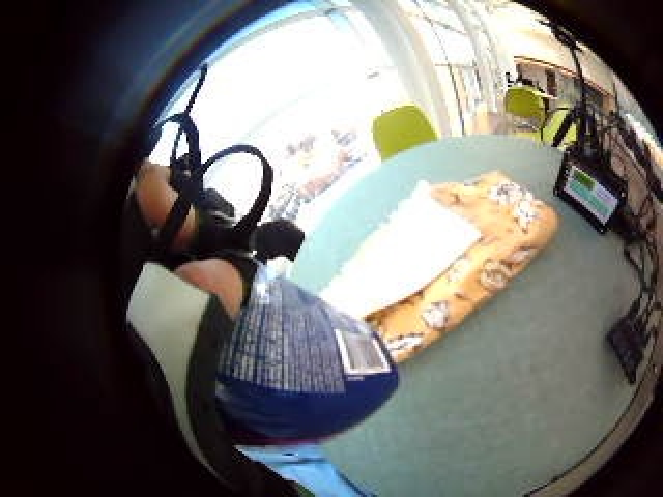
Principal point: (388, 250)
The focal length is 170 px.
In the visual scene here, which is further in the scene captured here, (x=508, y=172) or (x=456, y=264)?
(x=508, y=172)

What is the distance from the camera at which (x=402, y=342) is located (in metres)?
0.18

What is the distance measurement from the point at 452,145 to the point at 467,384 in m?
0.57

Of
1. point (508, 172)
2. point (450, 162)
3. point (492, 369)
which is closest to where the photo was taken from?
point (492, 369)

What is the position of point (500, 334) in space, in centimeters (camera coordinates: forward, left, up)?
(15.9, -13.4, -10.1)

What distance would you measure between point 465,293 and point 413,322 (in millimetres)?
69

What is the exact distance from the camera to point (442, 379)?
0.516ft

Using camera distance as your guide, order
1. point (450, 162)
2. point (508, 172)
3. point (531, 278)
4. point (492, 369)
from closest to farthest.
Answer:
point (492, 369), point (531, 278), point (508, 172), point (450, 162)

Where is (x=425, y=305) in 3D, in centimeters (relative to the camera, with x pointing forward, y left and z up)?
(19.3, -4.4, -6.5)

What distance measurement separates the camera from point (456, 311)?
0.17 metres

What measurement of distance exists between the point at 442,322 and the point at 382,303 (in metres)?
0.08

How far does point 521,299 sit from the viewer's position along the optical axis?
0.17 m

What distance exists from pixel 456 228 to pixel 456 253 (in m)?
0.04

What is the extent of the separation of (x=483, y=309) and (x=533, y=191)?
25.0 centimetres

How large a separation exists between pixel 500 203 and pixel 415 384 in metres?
0.28

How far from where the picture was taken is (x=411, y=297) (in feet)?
0.69

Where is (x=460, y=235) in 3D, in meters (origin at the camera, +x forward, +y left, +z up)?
(0.215, -0.097, 0.021)

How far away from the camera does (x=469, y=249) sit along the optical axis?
7.90 inches

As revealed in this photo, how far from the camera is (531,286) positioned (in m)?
0.17

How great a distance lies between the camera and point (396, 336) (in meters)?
0.19

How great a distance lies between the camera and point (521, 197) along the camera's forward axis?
0.21 meters

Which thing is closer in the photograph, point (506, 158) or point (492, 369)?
point (492, 369)
